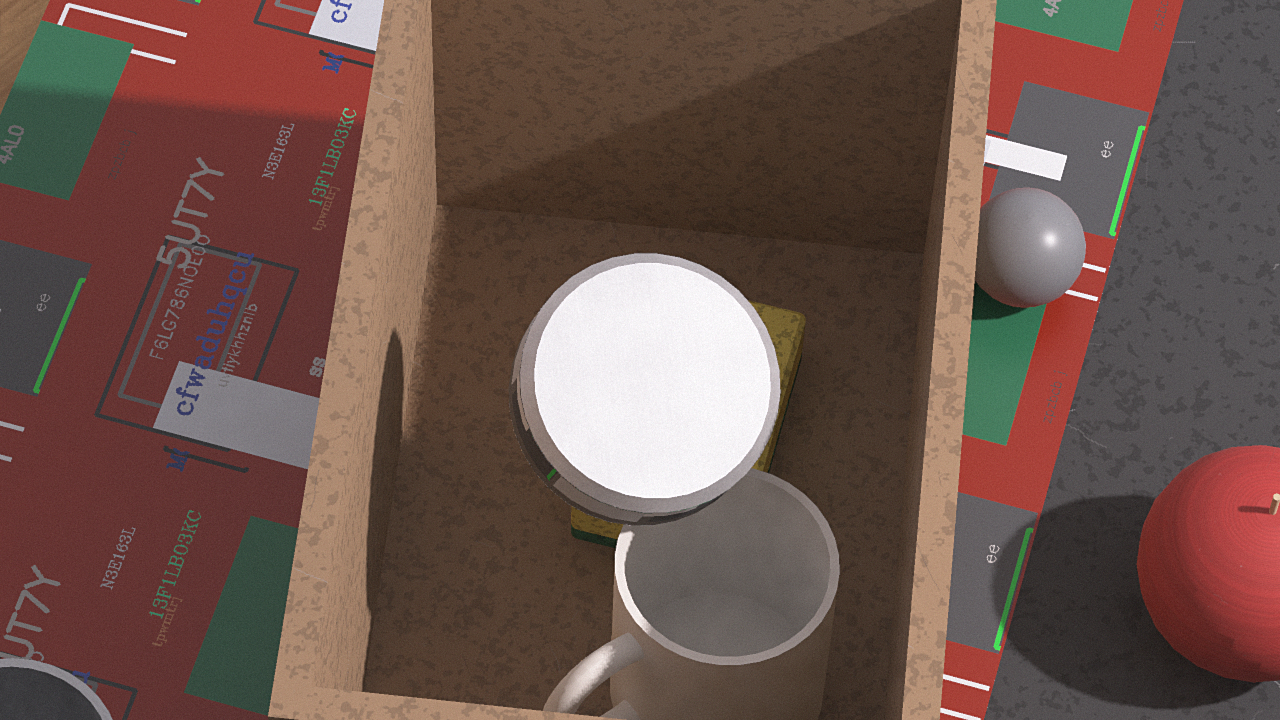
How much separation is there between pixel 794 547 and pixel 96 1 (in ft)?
1.203

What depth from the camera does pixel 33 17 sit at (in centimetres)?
277.0

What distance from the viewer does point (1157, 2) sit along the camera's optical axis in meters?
1.696

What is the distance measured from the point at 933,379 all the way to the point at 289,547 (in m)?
0.272

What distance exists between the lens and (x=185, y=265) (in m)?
1.629

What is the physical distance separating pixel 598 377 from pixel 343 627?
0.374 ft

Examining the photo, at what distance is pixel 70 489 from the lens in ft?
5.189

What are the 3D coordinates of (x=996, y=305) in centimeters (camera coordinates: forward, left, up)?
(162.8, -12.8, 2.0)

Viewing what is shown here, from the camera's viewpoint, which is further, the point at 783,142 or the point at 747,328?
the point at 783,142

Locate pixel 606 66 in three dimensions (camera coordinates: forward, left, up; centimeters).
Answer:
(155.1, 1.2, 10.1)

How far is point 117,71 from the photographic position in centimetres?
167.0

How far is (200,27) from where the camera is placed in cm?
168.1

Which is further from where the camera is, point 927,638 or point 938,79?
point 938,79

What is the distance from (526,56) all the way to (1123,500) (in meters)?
0.262

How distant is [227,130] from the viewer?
1658 millimetres

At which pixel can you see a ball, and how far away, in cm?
[1028, 247], 159.4 cm

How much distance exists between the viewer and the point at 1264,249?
5.392 feet
